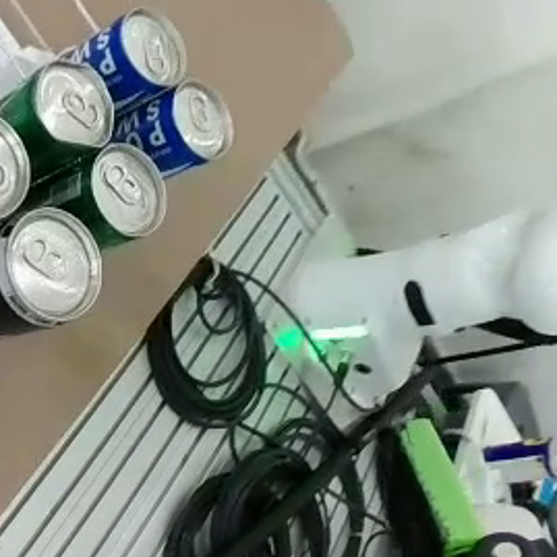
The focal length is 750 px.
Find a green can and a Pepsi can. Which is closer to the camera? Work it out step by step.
Green can: at (59, 110), depth ≈ 37.3 cm
Pepsi can: at (179, 129), depth ≈ 43.5 cm
Depths: 37.3 < 43.5
Closer to the camera: green can
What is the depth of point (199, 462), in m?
0.765
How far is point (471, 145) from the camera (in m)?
1.874
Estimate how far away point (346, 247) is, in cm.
104.4
